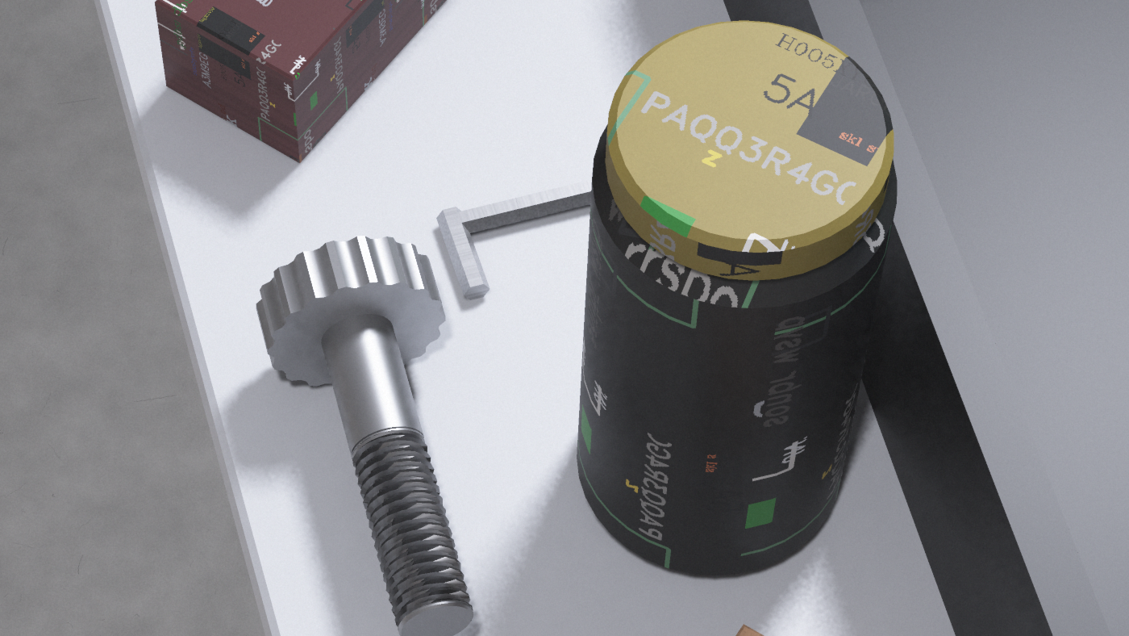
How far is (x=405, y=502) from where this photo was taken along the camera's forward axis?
76.6cm

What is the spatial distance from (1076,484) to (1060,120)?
0.394ft

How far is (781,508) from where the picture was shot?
76.3 centimetres

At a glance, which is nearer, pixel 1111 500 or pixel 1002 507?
pixel 1002 507

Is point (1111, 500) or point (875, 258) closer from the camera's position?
point (875, 258)

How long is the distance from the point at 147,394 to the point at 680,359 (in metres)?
0.914

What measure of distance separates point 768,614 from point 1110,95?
197 mm

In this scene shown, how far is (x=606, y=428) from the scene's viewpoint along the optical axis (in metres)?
0.753

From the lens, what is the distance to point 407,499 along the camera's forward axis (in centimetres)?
76.5

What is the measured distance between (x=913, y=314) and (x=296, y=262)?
0.160 m

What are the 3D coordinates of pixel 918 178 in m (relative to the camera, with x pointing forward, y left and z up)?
(0.770, -0.090, 0.035)

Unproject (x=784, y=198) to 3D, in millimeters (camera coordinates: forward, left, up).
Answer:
(671, -49, 26)

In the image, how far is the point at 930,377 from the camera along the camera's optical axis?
0.758m

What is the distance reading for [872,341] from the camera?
80.6cm

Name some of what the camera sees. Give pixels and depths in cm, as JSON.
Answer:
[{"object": "bolt", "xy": [364, 353], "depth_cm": 78.6}, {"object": "jar", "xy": [731, 292], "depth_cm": 67.8}]

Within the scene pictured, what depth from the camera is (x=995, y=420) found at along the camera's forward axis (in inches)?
28.80

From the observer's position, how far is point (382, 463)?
0.772 meters
